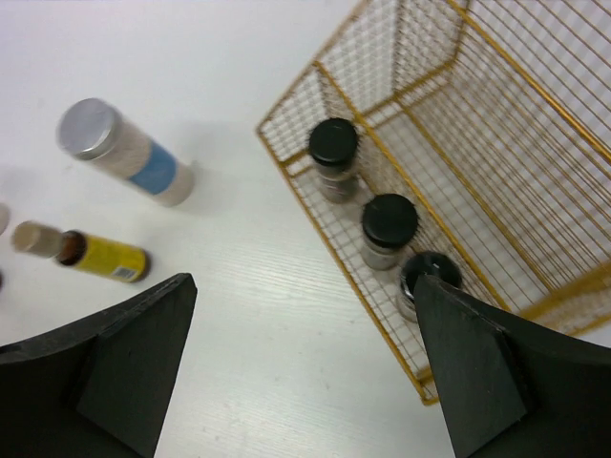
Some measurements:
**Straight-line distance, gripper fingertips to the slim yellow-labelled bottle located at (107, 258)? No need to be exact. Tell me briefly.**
It measures 31 centimeters.

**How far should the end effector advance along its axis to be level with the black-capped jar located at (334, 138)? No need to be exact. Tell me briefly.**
16 centimeters in the pointing direction.

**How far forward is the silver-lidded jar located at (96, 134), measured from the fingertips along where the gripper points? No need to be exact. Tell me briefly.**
Estimated 20 centimeters.

